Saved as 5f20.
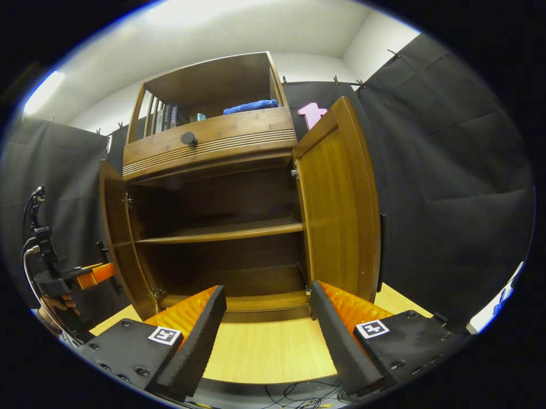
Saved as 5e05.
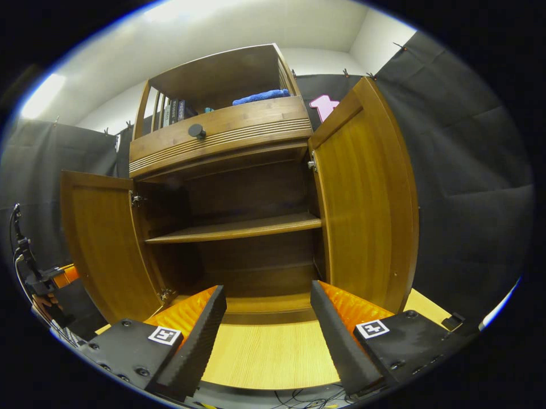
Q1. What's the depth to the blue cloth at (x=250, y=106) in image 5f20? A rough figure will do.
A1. roughly 505 millimeters

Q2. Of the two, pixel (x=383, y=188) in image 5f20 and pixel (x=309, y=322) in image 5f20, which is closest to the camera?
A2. pixel (x=309, y=322) in image 5f20

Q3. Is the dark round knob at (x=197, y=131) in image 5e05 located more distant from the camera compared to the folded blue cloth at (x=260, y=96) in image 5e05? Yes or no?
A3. no

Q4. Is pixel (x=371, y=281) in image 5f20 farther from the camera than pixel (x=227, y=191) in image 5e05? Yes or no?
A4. no

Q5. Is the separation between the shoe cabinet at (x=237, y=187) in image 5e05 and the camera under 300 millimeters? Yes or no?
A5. no

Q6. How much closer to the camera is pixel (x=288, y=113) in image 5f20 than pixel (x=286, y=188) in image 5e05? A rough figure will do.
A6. 333 millimeters

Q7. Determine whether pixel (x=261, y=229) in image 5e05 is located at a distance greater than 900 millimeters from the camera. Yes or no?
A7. no

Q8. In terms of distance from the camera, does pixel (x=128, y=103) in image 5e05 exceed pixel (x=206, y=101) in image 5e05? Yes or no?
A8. yes

